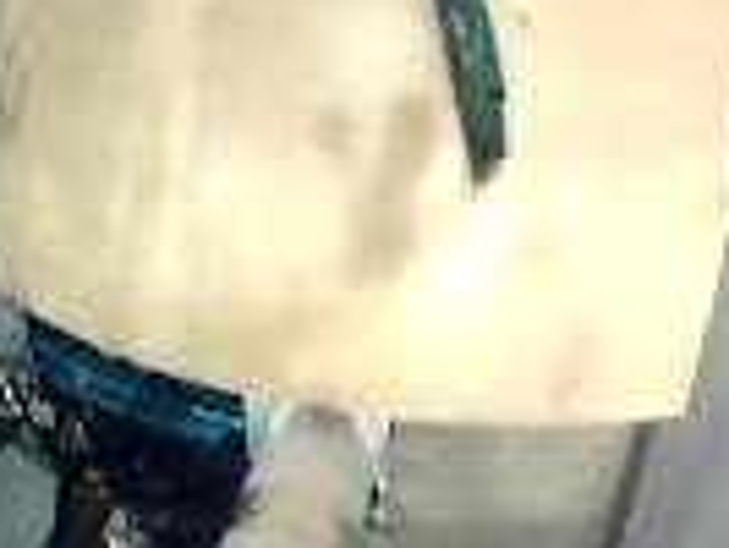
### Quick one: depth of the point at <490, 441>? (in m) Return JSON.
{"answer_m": 1.113}

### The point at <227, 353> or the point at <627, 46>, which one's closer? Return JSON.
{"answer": "point at <627, 46>"}

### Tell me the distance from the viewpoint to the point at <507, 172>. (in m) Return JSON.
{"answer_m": 0.305}

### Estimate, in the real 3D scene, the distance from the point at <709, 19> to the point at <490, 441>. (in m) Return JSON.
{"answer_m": 1.125}

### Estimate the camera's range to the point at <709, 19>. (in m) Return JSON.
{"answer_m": 0.232}

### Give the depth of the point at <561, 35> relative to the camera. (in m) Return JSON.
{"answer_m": 0.267}

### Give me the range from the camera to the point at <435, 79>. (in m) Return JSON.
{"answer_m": 0.299}

